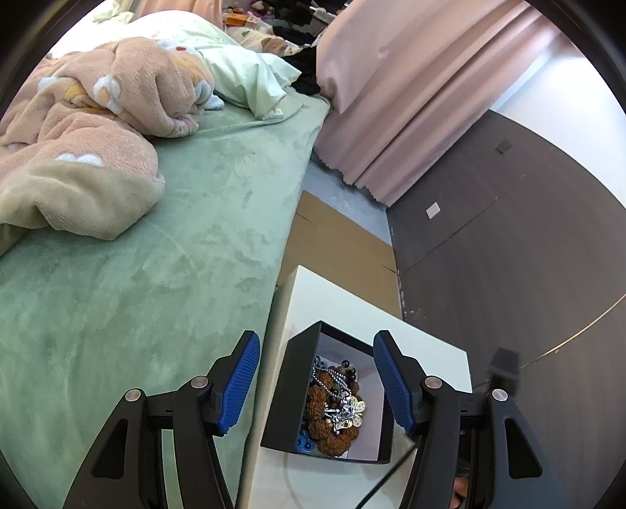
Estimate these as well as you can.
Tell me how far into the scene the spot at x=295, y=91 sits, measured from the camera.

36.2 inches

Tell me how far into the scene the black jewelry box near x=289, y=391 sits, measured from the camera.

7.1 inches

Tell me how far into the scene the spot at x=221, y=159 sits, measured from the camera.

13.5 inches

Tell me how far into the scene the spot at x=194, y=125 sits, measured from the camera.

11.8 inches

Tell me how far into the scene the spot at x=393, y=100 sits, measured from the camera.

43.6 inches

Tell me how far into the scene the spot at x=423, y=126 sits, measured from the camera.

46.0 inches

